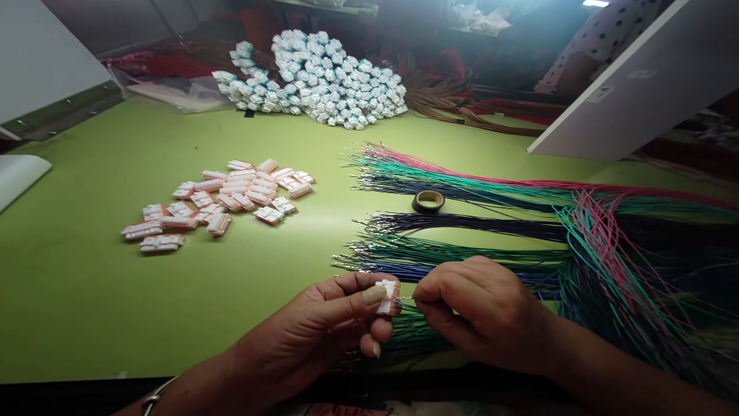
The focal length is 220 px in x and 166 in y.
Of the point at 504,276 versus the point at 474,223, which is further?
the point at 474,223

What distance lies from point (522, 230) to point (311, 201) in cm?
32.2

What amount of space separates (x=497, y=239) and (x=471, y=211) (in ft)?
0.211

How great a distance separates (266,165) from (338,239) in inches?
7.64

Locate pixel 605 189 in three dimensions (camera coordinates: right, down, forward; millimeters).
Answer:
(462, -48, 374)

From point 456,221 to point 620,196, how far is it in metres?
0.333

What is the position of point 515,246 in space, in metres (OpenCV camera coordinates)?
(0.206, 0.072, 0.289)

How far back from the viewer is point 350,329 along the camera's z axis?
0.195 metres

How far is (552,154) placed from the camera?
1.503 feet

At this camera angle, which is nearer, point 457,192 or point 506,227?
point 506,227

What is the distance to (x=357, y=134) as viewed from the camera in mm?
461

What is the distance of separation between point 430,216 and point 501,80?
79.31 inches

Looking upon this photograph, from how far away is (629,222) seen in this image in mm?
319

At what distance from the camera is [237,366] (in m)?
0.154

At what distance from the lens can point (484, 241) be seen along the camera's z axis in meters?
0.290

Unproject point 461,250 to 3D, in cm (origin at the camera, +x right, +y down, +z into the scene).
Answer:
(12.3, 7.5, 28.0)

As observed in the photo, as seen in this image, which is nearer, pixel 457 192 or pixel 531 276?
pixel 531 276

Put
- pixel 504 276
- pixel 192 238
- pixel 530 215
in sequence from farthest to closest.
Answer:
pixel 530 215, pixel 192 238, pixel 504 276

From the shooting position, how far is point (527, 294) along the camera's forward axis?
0.150 metres

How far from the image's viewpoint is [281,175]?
1.146 feet

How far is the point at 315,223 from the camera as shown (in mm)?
308

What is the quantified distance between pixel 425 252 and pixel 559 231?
21.9cm

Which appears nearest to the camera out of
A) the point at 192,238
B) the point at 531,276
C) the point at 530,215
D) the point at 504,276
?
the point at 504,276
